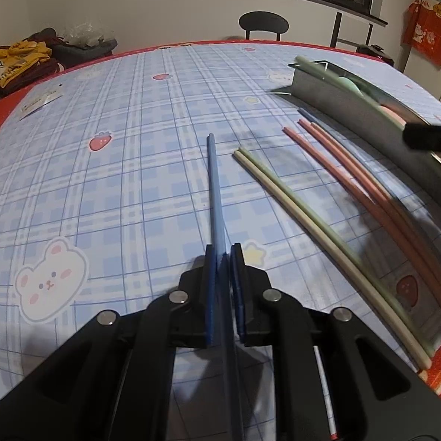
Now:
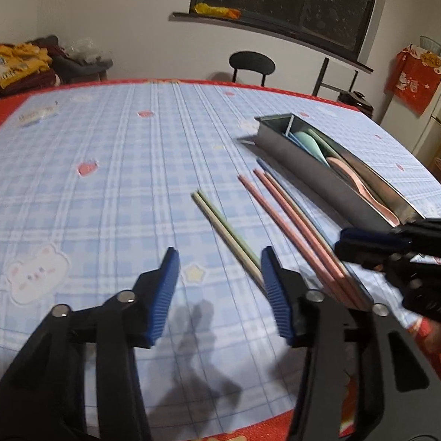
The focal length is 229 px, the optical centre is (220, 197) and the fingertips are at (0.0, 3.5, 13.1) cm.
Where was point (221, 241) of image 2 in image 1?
[279, 207]
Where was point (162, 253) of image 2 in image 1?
[206, 232]
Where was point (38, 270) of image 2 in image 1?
[51, 275]
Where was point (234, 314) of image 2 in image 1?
[309, 301]
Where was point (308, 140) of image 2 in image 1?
[351, 85]
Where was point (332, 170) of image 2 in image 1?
[387, 116]
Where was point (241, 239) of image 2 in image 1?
[303, 202]
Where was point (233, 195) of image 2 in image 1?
[282, 150]
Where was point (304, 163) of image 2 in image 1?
[354, 109]
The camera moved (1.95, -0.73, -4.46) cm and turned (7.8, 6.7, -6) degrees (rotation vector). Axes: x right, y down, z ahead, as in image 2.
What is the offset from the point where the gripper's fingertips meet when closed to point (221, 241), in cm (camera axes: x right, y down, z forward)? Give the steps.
Same point in image 1: (279, 207)
Lens distortion: small
Without the rotation = (279, 207) rotated by (-7.8, -6.7, 6) degrees = (249, 243)
Parallax in x = 249 − 221 = 28 px
Pixels from centre = 249 − 220 = 29 px
Depth = (focal length × move right − pixels from centre × move ahead) ÷ parallax = (229 × 1.95 − 29 × (-4.46)) ÷ 28 = (446.55 − (-129.34)) ÷ 28 = 575.89 ÷ 28 = 20.6 cm
Right of the camera = (x − centre x) × depth ÷ focal length = (221 − 220) × 20.6 ÷ 229 = 0.1 cm
Down from the camera = (y − centre y) × depth ÷ focal length = (241 − 197) × 20.6 ÷ 229 = 4.0 cm
Offset = (right, down, depth) − fingertips = (0.1, 4.0, 20.6) − (0.0, 3.5, 13.1) = (0.1, 0.5, 7.5) cm
Between the fingers? no
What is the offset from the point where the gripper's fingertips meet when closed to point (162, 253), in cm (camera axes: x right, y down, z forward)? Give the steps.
Same point in image 1: (206, 232)
Lens distortion: too large to triangulate
Depth ≈ 18.0 cm
Right of the camera ≈ -4.8 cm
Down from the camera ≈ 4.6 cm
Offset = (right, down, depth) − fingertips = (-4.8, 4.6, 18.0) − (0.0, 3.5, 13.1) = (-4.8, 1.1, 4.9) cm
Between the fingers? no
